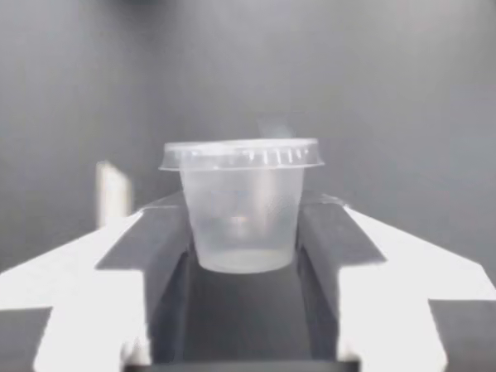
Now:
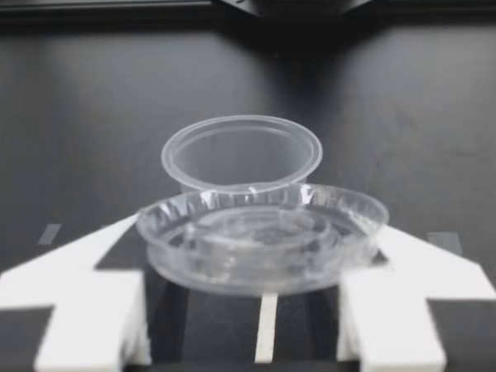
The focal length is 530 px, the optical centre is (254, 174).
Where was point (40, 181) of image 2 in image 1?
out of view
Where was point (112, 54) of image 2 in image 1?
out of view
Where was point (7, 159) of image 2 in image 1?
out of view
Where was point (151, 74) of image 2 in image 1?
out of view
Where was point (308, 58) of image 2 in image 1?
out of view
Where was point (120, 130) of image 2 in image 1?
out of view
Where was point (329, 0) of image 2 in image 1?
out of view
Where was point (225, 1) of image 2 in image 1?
out of view
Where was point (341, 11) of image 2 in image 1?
out of view
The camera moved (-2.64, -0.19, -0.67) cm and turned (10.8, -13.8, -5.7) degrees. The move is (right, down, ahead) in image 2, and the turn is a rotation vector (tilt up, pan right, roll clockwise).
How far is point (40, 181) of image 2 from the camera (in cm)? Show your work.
Same point in image 1: out of view, so can't triangulate
Estimated depth ≈ 39.6 cm
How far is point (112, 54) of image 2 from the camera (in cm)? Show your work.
Same point in image 1: out of view, so can't triangulate
Estimated depth ≈ 53.7 cm
